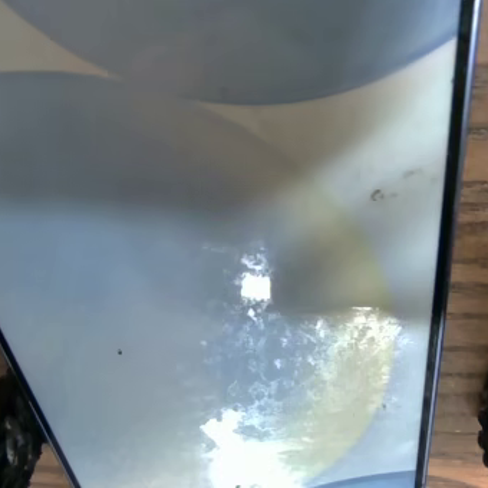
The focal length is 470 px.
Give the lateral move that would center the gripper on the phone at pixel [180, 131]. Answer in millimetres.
left: 10 millimetres

